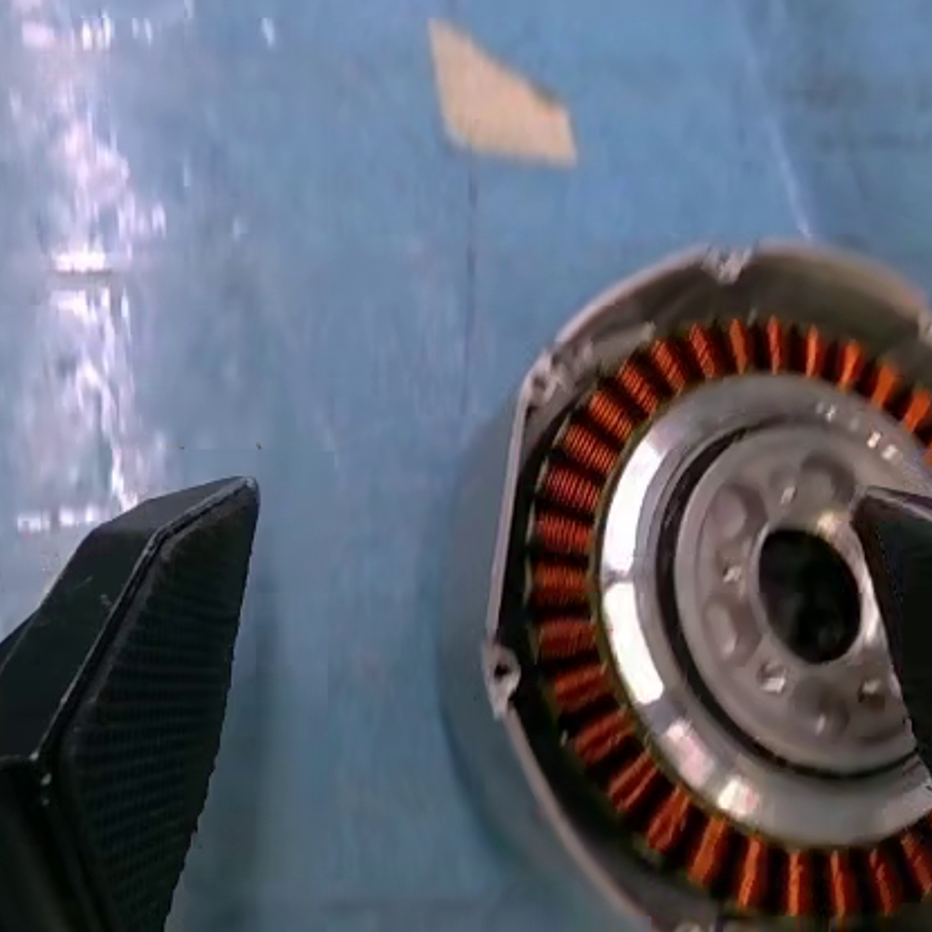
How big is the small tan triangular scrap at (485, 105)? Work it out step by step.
Real size ≈ 3.1 cm
Edge pixels: (434, 69), (567, 165)
Size in pixels = √((567 − 434)² + (165 − 69)²) = 164 px
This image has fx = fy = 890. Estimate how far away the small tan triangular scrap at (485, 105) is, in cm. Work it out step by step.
Distance = focal length × real size ÷ size in pixels = 890 × 3.1 ÷ 164 = 16.8 cm
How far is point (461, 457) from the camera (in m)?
0.14
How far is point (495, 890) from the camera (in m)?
0.12
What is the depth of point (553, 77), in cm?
17.7
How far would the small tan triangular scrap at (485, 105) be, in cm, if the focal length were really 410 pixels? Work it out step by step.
Distance = focal length × real size ÷ size in pixels = 410 × 3.1 ÷ 164 = 7.8 cm
